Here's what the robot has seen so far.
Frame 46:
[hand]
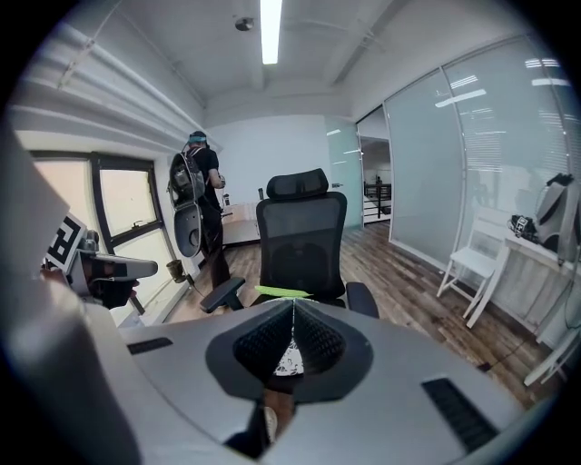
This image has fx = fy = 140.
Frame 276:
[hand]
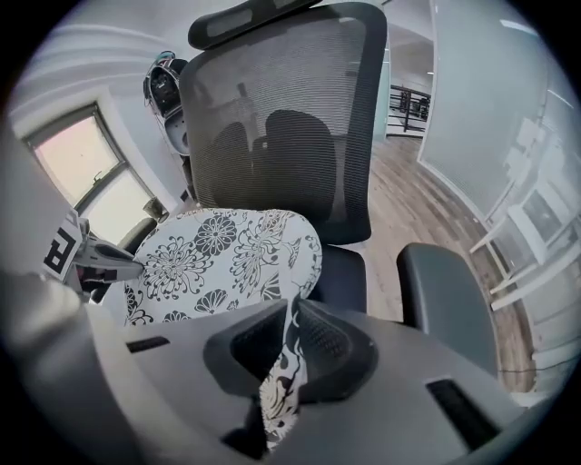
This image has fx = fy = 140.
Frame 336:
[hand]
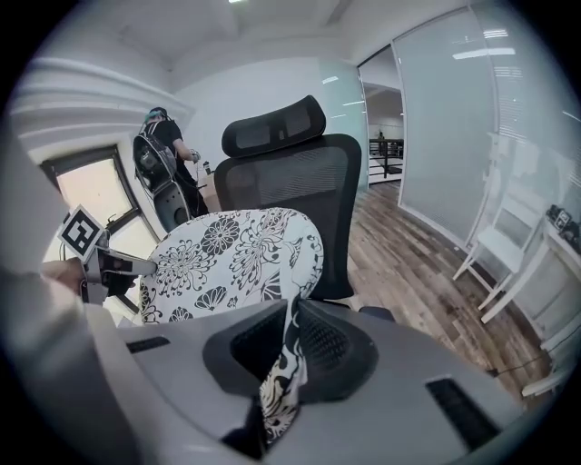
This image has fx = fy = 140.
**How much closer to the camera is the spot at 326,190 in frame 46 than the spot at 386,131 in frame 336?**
1.47 m

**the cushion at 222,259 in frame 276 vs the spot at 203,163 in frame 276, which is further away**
the spot at 203,163 in frame 276

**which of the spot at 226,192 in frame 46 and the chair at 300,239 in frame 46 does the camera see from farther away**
the spot at 226,192 in frame 46

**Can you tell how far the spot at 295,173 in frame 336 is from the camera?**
0.40 m

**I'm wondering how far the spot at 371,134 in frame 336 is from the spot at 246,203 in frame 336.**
3.12 m

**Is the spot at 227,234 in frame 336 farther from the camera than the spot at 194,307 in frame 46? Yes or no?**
no

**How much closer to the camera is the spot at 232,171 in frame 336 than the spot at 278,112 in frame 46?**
1.65 m

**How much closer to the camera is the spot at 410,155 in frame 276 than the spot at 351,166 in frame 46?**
1.09 m

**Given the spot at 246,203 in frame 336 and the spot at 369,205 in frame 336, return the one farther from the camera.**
the spot at 369,205 in frame 336

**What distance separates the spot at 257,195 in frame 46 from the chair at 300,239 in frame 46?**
2.03 m

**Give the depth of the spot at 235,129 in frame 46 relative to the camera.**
2.11 m

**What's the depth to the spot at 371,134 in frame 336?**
2.21 m

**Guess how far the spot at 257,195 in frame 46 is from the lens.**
2.49 m

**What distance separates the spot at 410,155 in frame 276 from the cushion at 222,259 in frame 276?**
2.48 m

